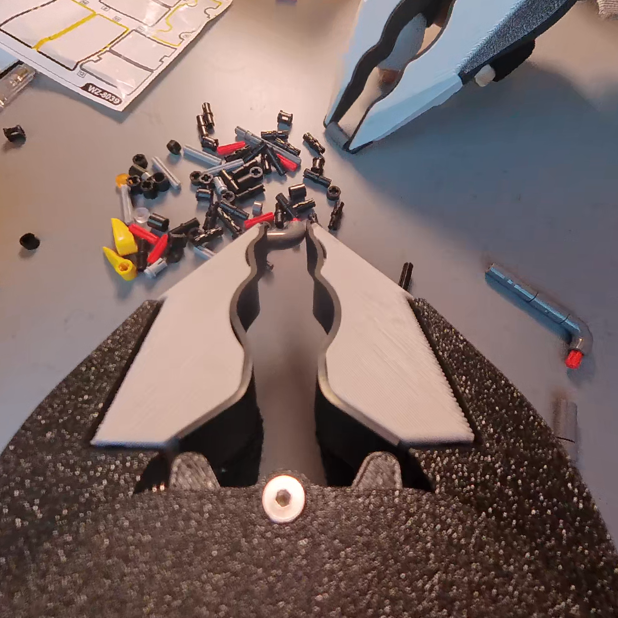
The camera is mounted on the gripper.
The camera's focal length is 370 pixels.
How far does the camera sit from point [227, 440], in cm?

7.3 cm

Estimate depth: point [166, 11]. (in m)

0.227 m

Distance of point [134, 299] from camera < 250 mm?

Yes

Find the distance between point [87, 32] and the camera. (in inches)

8.2 in

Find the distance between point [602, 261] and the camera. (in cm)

19.9 cm

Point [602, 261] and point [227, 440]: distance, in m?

0.219 m

